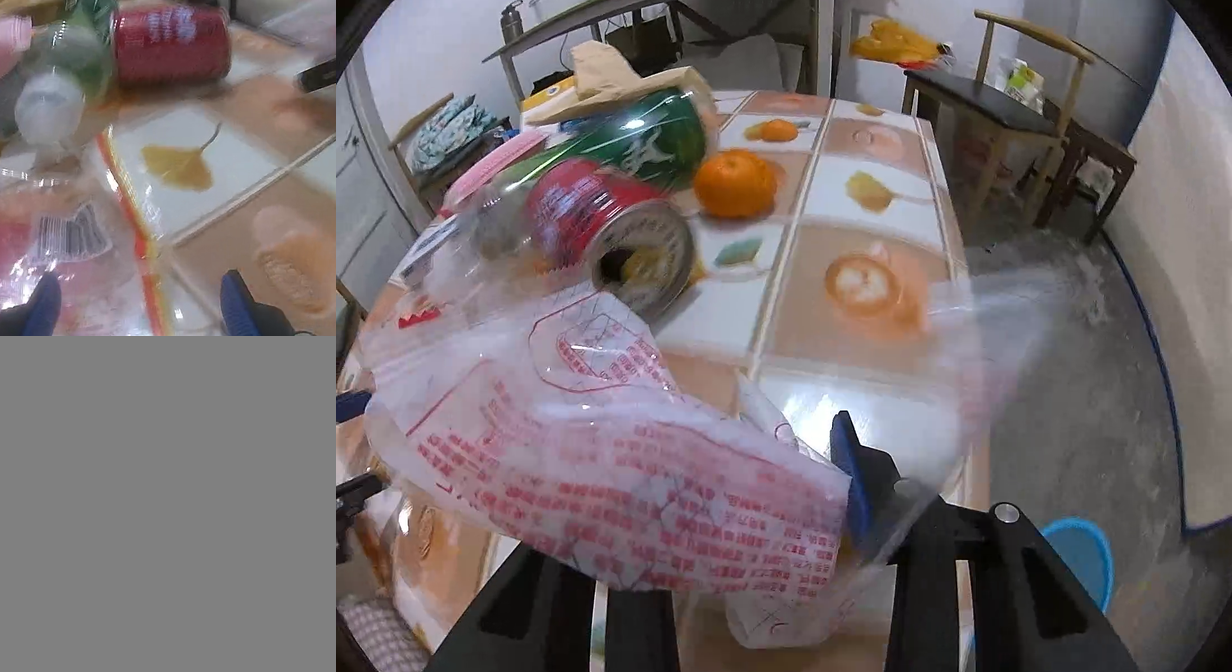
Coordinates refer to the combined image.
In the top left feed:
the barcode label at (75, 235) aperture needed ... 37 millimetres
